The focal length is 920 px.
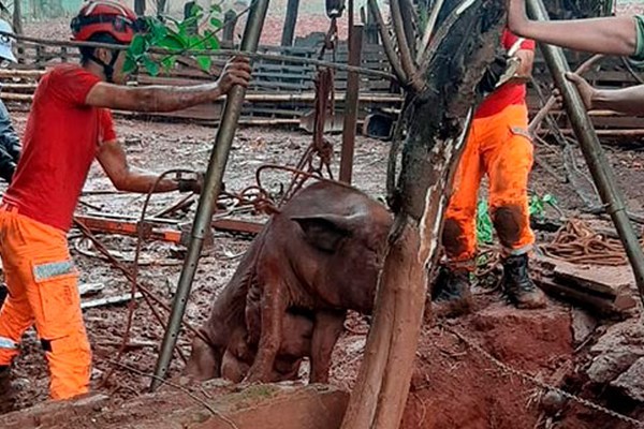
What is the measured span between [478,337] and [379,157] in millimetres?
9142

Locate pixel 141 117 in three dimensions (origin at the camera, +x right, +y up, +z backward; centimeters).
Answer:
(-364, 195, -1855)

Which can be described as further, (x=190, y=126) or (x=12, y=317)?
(x=190, y=126)

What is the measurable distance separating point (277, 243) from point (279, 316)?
1.15ft

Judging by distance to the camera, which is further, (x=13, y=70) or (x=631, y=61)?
(x=13, y=70)

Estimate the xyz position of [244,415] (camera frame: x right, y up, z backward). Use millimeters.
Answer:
(-259, -671, -3072)

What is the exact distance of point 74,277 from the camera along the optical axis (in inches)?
175

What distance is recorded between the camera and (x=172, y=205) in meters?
9.80

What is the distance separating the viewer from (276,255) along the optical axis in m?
4.39

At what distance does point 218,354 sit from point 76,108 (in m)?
1.50

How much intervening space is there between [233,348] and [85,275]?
3.18 m

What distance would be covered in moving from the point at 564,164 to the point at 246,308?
359 inches

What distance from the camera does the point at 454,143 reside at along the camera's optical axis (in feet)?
8.75

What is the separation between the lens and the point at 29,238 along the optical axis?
4387mm

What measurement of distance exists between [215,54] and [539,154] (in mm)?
11681

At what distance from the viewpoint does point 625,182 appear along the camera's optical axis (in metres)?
12.5

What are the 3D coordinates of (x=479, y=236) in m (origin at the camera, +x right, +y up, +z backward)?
(1.22, -0.17, -7.14)

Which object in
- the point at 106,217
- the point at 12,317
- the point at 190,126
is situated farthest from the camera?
the point at 190,126

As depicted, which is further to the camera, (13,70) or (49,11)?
(49,11)

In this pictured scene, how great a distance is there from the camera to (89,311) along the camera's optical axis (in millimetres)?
6617

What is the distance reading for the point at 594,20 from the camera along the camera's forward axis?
10.9 feet

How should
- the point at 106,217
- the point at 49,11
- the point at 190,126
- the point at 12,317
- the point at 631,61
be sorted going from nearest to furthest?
the point at 631,61 → the point at 12,317 → the point at 106,217 → the point at 190,126 → the point at 49,11

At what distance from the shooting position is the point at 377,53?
18.2m
